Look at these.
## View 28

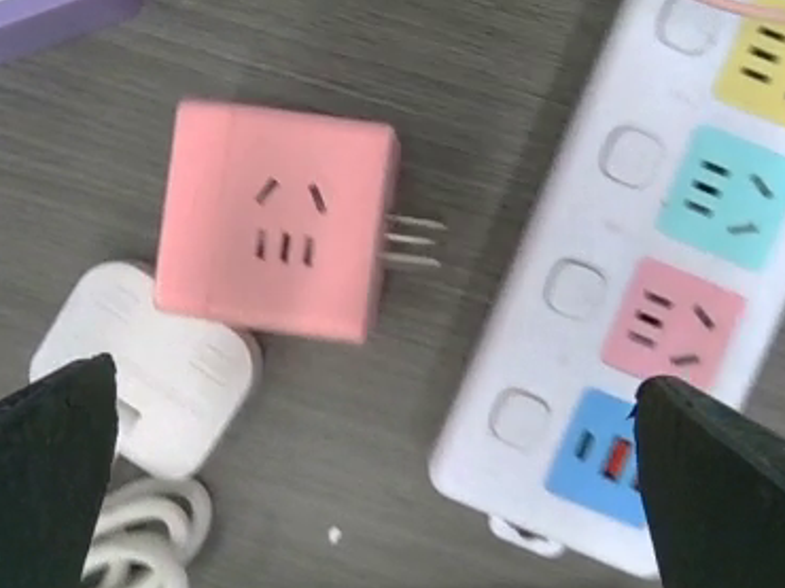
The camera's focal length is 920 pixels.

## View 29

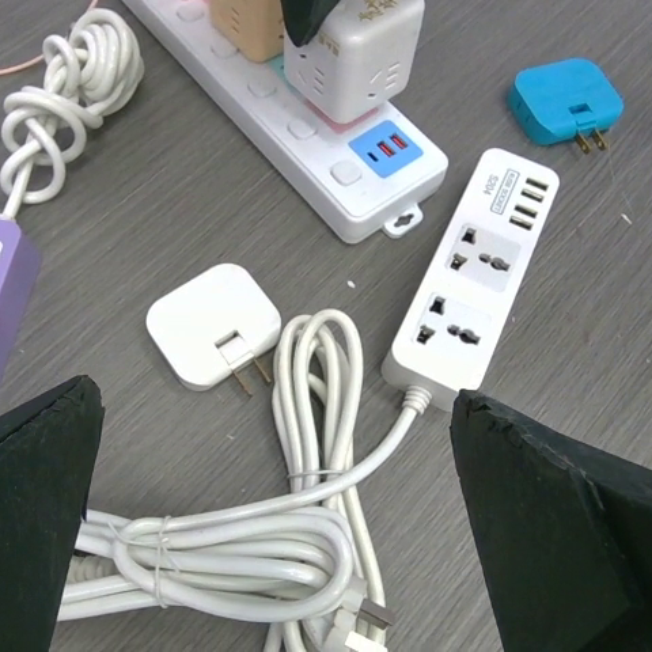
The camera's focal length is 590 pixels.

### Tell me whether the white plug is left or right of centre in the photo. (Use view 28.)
Left

